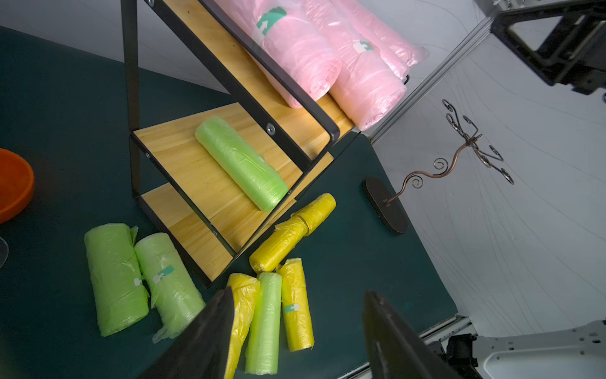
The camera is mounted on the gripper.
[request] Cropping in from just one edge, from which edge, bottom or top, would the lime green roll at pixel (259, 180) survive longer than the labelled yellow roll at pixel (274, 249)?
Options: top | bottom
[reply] bottom
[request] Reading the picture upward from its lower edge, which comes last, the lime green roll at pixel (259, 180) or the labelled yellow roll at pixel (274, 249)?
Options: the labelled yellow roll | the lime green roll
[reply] the lime green roll
